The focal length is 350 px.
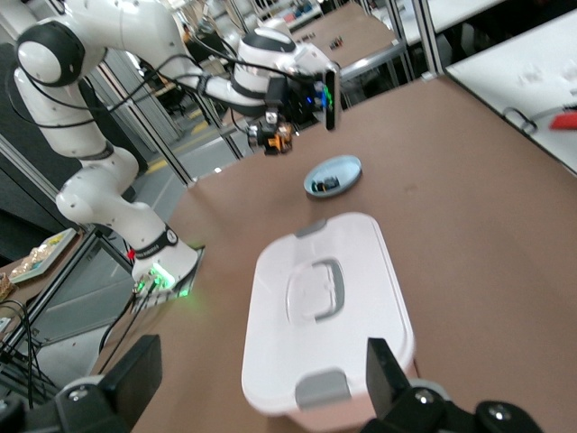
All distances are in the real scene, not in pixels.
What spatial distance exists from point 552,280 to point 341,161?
26.74 inches

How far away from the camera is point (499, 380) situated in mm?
470

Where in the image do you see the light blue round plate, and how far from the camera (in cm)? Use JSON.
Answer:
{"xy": [333, 177], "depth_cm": 106.2}

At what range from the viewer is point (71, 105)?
73.4 cm

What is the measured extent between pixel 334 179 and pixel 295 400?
0.736 m

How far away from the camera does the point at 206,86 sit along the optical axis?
2.344ft

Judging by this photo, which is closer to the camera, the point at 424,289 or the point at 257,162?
the point at 424,289

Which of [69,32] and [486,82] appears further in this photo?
[486,82]

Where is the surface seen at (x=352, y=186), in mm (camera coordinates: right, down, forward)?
(178, -91, 1003)

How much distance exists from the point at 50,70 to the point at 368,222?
2.139 ft

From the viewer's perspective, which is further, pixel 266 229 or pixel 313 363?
pixel 266 229

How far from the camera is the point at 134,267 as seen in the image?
982mm

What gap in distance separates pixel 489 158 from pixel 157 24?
785mm

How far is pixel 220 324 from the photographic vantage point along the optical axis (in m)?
0.811

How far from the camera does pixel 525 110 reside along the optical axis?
35.64 inches

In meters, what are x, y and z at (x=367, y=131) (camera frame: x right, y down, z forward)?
(0.270, -0.305, 1.228)

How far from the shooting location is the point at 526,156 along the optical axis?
775 millimetres

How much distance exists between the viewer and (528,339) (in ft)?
1.612
